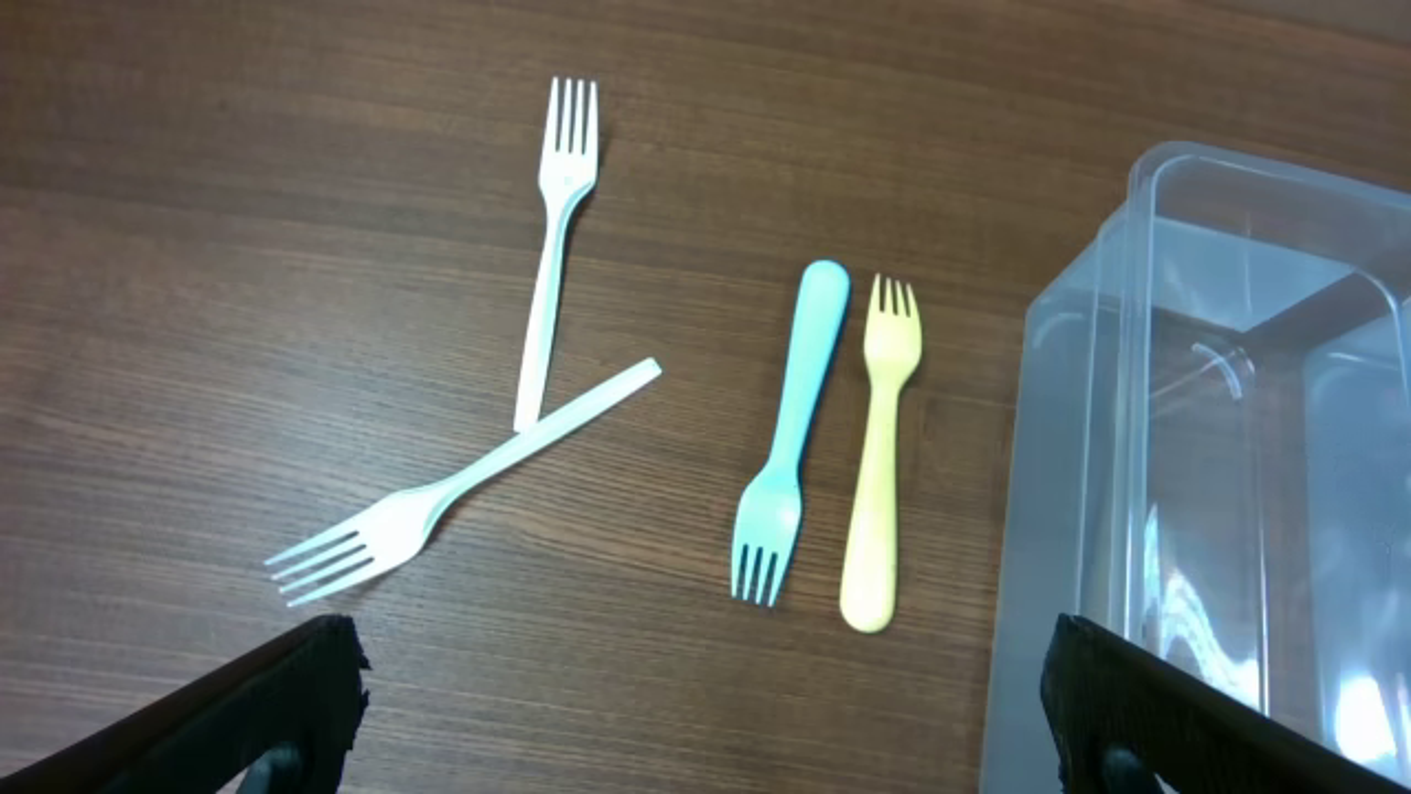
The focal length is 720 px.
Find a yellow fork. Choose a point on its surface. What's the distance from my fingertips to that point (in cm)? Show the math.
Where the fingertips would meet: at (699, 652), depth ≈ 9.5 cm
Yellow fork: at (894, 320), depth ≈ 32.4 cm
Forward = object depth − fingertip depth = 32.4 − 9.5 = 22.9 cm
Right of the fingertips ≈ 8.6 cm
Down from the fingertips ≈ -6.9 cm
Distance = √(forward² + right² + down²) = √(22.9² + 8.6² + (-6.9)²) = 25.4 cm
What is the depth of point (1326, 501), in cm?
31.9
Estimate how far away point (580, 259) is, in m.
0.330
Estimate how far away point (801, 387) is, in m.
0.313
